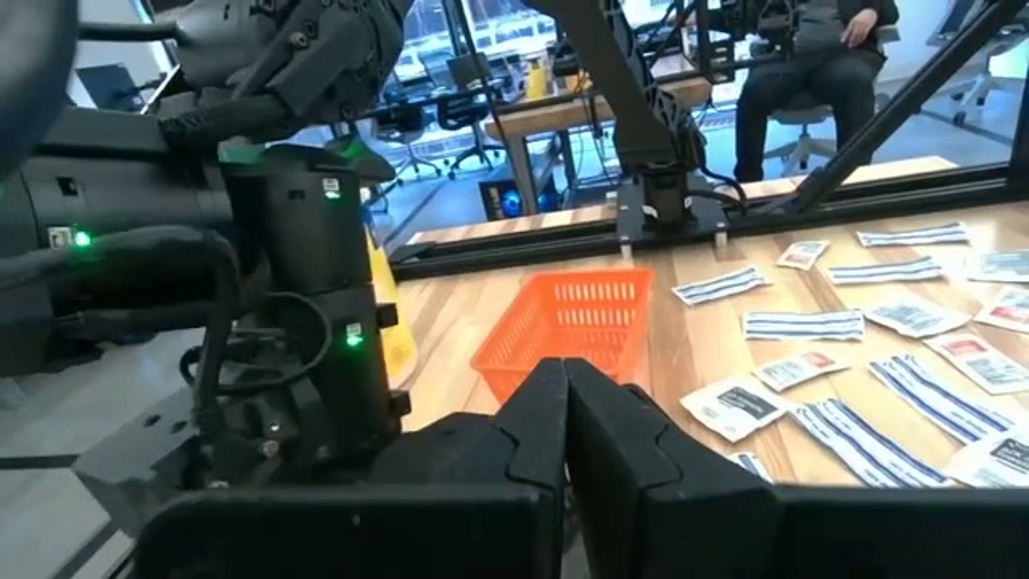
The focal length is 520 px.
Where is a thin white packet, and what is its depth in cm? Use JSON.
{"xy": [791, 370], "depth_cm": 38.3}
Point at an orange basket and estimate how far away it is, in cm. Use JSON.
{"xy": [573, 316], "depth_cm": 49.4}
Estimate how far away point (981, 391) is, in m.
0.327
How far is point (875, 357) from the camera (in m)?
0.375
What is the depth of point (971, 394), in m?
0.326
